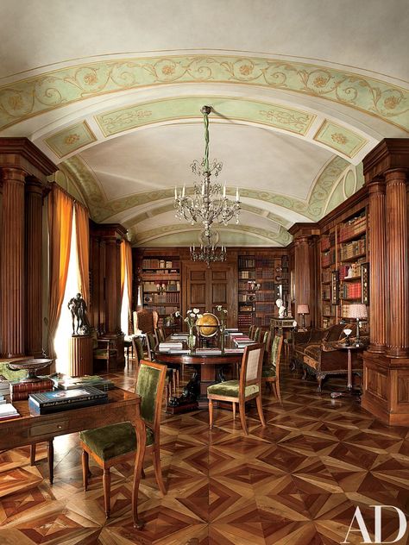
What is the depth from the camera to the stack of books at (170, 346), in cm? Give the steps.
Edges: (158, 347), (183, 346)
True size parallel to the image plane: about 31.9 cm
Size in the image = sqrt((183 - 158)^2 + (347 - 346)^2) = 25 px
Focal length: about 420 px
Distance = focal length * true size / size in the image = 420 * 31.9 / 25 = 535.9 cm
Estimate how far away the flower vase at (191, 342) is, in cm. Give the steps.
Edges: (192, 330), (191, 353)
True size parallel to the image plane: about 27.5 cm
Size in the image = sqrt((192 - 191)^2 + (353 - 330)^2) = 23 px
Distance = focal length * true size / size in the image = 420 * 27.5 / 23 = 502.2 cm
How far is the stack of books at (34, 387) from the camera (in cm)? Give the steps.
Edges: (10, 392), (53, 385)
True size parallel to the image plane: about 26.4 cm
Size in the image = sqrt((53 - 10)^2 + (392 - 385)^2) = 44 px
Distance = focal length * true size / size in the image = 420 * 26.4 / 44 = 252.0 cm
